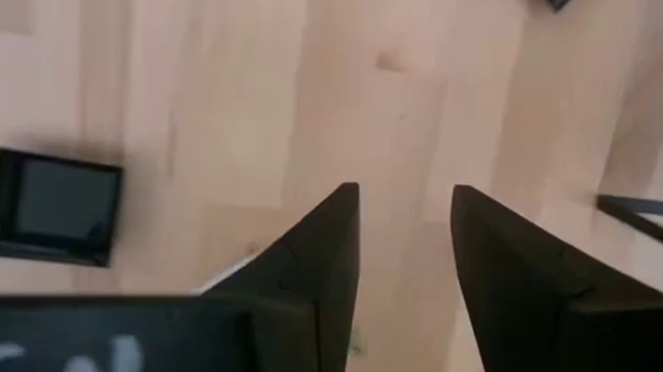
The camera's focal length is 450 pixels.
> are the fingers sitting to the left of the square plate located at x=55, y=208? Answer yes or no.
no
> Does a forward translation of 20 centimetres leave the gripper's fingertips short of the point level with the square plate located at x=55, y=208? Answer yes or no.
no
